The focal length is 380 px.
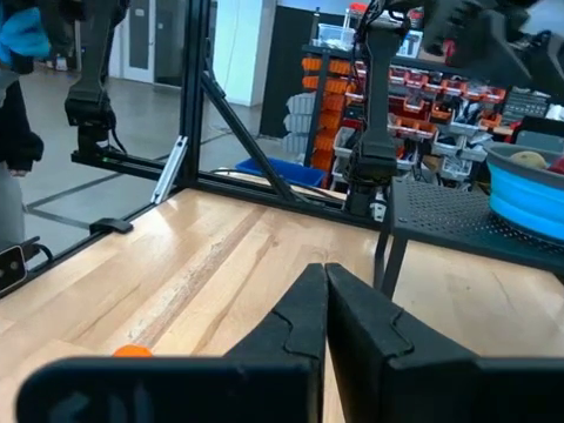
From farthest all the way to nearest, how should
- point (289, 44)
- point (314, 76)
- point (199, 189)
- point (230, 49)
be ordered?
point (230, 49)
point (289, 44)
point (314, 76)
point (199, 189)

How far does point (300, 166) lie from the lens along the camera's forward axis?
2.681 metres

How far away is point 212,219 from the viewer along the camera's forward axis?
69.0cm

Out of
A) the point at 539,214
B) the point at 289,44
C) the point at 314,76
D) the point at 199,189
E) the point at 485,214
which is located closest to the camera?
the point at 539,214

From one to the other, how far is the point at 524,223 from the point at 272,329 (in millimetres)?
458

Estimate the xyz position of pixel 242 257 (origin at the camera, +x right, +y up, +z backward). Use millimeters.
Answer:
(-60, -70, -576)

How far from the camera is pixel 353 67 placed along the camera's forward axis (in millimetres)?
2393

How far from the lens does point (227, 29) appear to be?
15.806ft

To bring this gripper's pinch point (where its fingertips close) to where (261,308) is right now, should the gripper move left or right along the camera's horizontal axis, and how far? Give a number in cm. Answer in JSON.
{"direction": "left", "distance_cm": 3.7}

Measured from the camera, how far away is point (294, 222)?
0.726 metres

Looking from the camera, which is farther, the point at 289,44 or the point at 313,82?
the point at 289,44

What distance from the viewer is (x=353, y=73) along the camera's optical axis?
2387mm

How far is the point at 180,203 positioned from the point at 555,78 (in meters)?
0.604

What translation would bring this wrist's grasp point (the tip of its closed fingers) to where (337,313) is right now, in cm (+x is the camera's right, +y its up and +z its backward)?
(0.1, -0.3, 2.6)

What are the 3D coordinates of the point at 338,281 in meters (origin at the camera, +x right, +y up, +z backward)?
(0.014, -0.017, -0.090)

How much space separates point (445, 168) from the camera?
7.089 ft

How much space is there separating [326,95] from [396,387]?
271.4 cm

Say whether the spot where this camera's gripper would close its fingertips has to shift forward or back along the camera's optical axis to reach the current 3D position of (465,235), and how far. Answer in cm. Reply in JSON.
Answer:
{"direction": "forward", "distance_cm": 30.7}

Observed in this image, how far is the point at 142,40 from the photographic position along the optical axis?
4.956 m

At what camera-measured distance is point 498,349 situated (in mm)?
458

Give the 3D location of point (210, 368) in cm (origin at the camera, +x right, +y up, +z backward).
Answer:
(-0.6, -1.4, -3.4)

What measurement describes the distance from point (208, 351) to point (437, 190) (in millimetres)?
392

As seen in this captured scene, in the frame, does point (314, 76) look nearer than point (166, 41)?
Yes

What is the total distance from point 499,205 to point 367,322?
1.522ft

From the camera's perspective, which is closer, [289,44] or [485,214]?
[485,214]

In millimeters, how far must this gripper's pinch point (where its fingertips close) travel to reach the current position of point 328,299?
27

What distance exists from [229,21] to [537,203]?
5.064 meters
